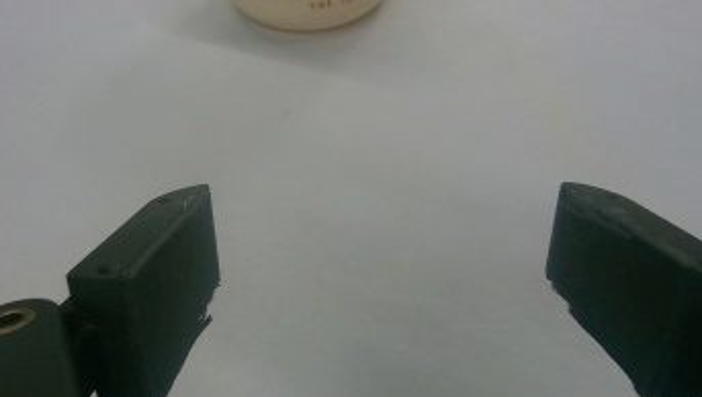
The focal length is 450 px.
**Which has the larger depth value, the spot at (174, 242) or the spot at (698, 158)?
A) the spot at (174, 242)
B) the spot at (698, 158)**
B) the spot at (698, 158)

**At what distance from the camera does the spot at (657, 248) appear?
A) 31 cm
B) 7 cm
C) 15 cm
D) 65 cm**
B) 7 cm

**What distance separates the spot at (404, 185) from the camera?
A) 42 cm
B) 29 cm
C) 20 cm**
C) 20 cm

